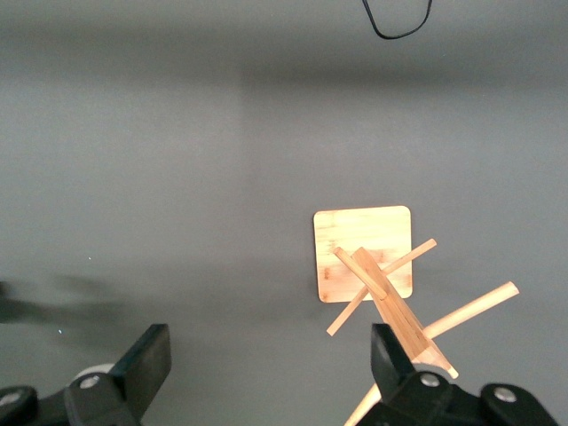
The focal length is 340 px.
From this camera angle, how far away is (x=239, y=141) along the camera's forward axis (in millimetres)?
584

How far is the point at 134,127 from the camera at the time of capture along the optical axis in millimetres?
589

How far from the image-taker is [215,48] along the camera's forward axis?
56.7cm

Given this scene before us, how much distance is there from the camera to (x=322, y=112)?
0.572 metres

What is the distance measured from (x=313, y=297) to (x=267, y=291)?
3.26 inches

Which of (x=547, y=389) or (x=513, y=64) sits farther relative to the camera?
(x=547, y=389)

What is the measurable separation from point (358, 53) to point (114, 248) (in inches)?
21.28

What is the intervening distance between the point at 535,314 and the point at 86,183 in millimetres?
825

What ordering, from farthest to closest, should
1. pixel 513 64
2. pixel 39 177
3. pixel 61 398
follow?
pixel 39 177
pixel 513 64
pixel 61 398

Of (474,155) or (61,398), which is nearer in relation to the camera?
(61,398)

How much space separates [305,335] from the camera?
0.620m

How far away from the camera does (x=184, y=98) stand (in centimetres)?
57.9

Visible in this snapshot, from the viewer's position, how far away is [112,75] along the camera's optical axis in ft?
1.903

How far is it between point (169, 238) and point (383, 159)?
15.58 inches

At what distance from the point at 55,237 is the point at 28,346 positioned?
22.3 centimetres

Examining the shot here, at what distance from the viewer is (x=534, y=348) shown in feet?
1.983

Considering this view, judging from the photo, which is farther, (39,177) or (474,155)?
(39,177)

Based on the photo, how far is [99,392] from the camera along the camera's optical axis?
0.331ft

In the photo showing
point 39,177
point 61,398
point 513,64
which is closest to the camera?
point 61,398

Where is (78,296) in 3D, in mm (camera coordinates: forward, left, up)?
(630, 385, -153)

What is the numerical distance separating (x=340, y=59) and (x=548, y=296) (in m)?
0.542

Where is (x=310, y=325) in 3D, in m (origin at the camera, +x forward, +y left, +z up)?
(0.617, -0.042, -0.199)

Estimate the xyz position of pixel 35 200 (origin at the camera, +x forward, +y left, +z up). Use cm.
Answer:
(61.2, 45.3, 2.6)
